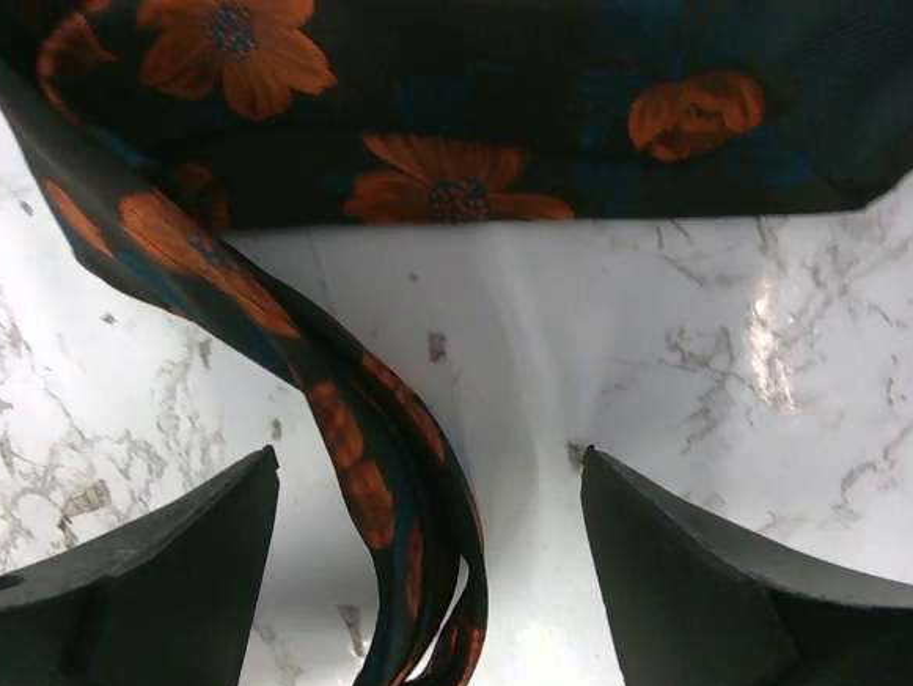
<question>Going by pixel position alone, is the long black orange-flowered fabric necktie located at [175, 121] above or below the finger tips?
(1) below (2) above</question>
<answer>2</answer>
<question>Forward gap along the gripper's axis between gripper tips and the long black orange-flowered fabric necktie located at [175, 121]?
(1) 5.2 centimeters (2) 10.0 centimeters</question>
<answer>1</answer>
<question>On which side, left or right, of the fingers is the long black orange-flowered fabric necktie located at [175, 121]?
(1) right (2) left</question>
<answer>2</answer>
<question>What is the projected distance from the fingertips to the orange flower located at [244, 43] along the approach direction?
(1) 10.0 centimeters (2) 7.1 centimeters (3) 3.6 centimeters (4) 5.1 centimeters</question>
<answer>4</answer>
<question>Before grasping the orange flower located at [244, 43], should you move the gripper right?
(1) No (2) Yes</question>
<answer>1</answer>
